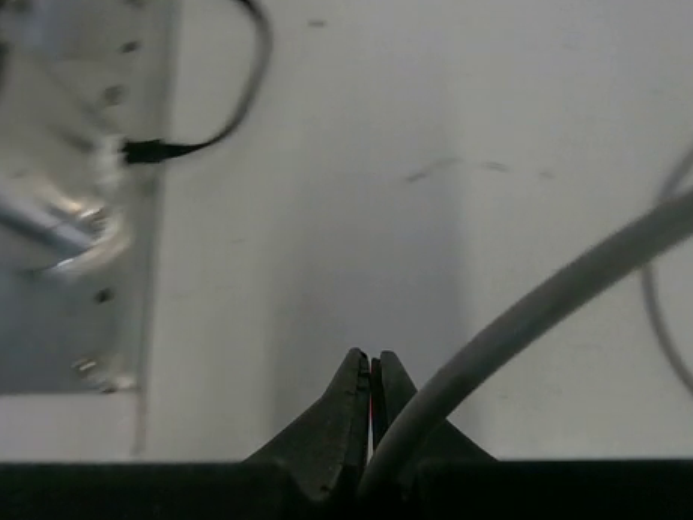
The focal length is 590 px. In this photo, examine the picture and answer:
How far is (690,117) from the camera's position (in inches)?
9.30

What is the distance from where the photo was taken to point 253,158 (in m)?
0.264

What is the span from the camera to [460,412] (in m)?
0.221

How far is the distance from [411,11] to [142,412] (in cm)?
21.1

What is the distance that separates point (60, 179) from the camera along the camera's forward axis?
226 millimetres

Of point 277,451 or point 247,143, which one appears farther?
point 247,143

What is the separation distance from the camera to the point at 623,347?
0.217m

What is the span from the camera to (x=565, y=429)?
0.213 m

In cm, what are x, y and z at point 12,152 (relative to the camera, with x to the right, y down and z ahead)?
(-11.2, -3.6, 20.4)

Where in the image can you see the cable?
[594, 269]

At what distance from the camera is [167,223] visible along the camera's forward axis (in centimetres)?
26.3

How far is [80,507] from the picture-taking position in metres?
0.033

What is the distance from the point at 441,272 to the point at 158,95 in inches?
6.01

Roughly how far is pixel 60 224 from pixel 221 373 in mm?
85

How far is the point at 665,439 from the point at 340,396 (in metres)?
0.157

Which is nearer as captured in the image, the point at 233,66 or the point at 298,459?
the point at 298,459

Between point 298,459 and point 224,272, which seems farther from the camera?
point 224,272

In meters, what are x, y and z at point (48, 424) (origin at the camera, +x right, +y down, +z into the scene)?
(-0.120, 0.067, 0.243)
